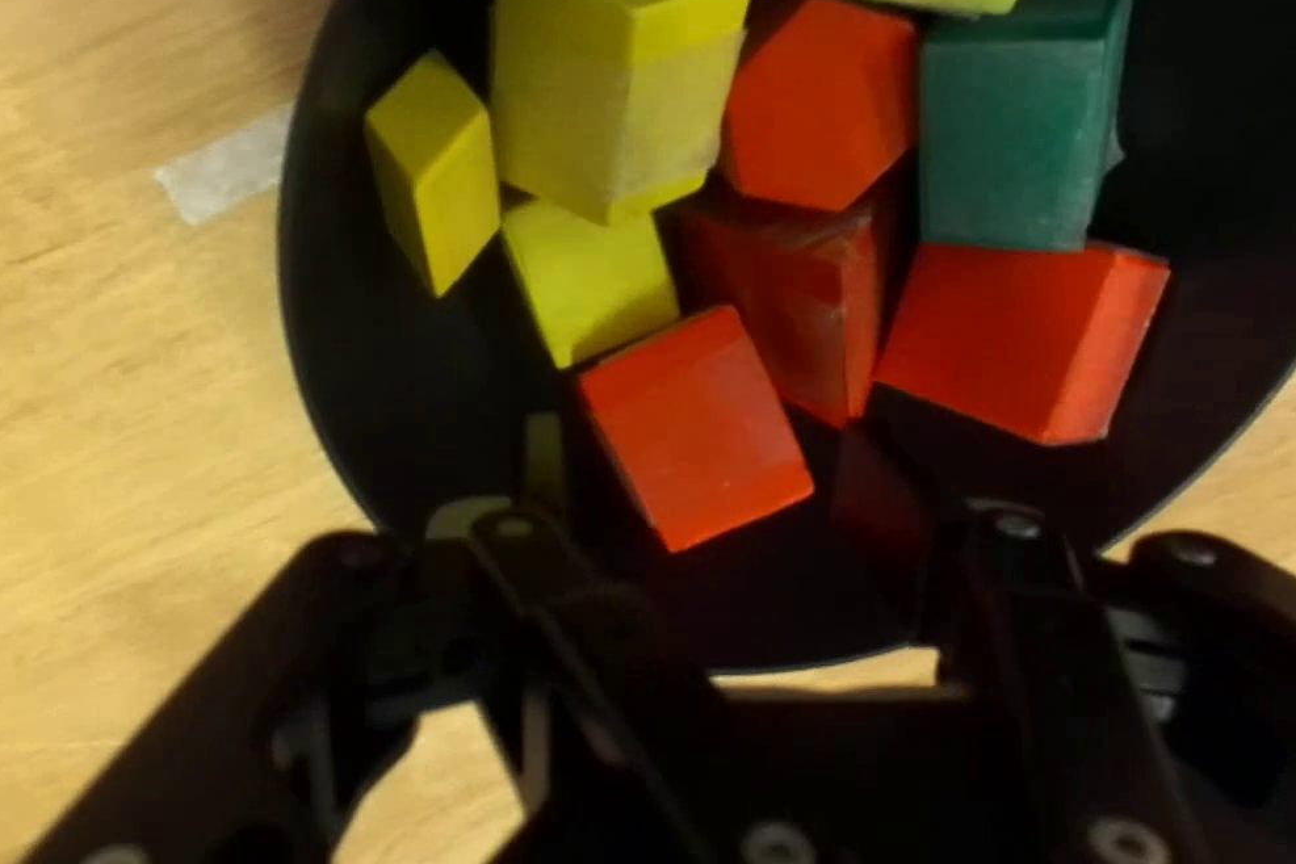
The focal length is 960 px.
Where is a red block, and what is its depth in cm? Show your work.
Position in the image: (700, 431)
Edge pixels: (650, 336), (740, 527)
Span in pixels = √((740 - 650)² + (527 - 336)²) = 211 px
Physical span ≈ 4.3 cm
Depth = focal length × physical span / span in pixels = 960 × 4.3 / 211 = 19.6 cm
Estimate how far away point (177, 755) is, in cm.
8.4
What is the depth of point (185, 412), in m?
0.221
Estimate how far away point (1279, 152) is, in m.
0.159
